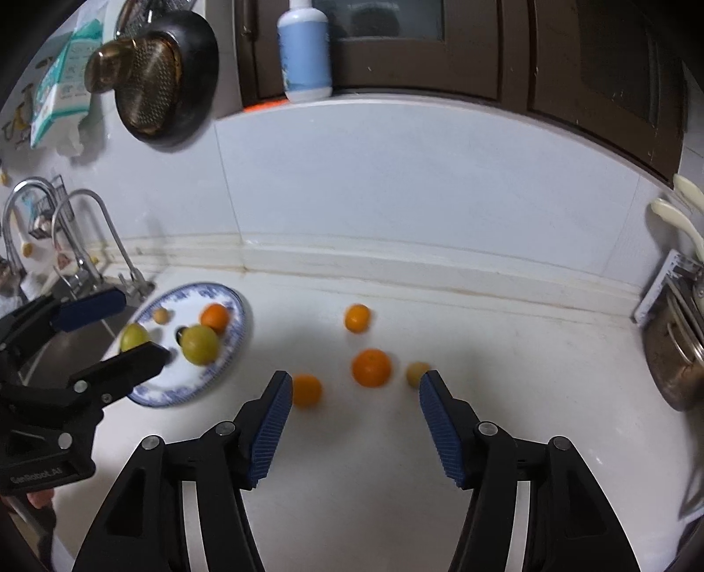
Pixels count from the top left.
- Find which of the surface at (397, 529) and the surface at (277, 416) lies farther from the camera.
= surface at (397, 529)
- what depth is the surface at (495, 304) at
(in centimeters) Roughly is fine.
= 35
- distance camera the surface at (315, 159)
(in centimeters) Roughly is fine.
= 30
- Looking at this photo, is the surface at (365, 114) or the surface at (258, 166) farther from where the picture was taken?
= surface at (258, 166)
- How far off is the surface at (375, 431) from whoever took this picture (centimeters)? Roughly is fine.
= 24
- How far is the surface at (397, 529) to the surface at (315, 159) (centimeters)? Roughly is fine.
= 40
